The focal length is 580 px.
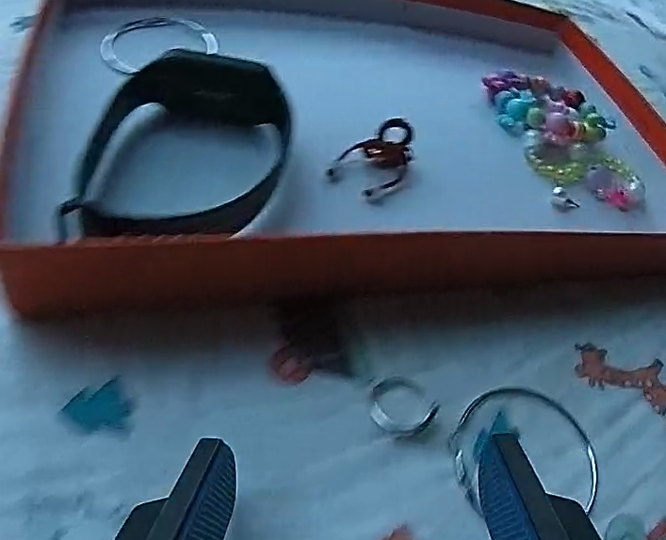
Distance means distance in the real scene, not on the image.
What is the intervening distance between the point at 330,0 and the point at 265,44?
0.187 ft

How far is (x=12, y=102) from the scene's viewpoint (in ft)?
0.500

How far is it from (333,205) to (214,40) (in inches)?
4.36

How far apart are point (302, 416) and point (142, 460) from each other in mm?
44

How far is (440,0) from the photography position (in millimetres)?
304

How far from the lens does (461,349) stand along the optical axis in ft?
0.578

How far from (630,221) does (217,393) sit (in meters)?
0.206

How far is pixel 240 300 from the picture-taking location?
16.5cm

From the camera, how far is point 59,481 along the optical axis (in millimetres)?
121

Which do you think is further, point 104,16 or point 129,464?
point 104,16

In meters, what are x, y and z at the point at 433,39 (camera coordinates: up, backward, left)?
(0.131, -0.306, -0.056)

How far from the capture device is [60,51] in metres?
0.219

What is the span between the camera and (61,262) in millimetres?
130

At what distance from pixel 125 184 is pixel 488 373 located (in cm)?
13.2

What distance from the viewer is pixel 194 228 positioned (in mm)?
158

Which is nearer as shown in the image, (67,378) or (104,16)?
(67,378)

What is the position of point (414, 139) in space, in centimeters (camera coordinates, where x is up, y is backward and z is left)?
(5.5, -23.8, -3.4)

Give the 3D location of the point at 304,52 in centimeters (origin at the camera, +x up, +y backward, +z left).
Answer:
(10.3, -26.1, 1.4)

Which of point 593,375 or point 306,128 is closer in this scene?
point 593,375

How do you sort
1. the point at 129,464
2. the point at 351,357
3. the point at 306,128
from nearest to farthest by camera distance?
the point at 129,464
the point at 351,357
the point at 306,128

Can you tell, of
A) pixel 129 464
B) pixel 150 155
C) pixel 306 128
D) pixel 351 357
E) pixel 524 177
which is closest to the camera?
pixel 129 464

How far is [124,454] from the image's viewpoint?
13.0cm

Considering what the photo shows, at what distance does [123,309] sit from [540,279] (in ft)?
0.464
